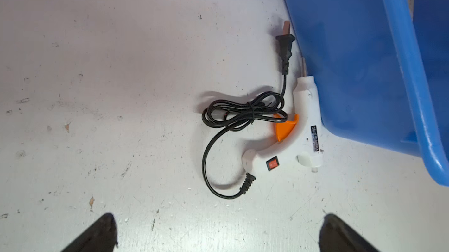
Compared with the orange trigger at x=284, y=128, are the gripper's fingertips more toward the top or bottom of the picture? The gripper's fingertips are nearer the bottom of the picture than the orange trigger at x=284, y=128.
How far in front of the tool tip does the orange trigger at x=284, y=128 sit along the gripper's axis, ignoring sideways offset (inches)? Looks like 5.8 inches.
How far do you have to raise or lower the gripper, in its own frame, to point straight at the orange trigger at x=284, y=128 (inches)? Go 1.8 inches down.
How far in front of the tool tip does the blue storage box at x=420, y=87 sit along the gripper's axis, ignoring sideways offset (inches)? Looks like 3.5 inches.
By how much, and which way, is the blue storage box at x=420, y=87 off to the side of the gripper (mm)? That's 156 millimeters to the right.
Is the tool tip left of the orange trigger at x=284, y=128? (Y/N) Y
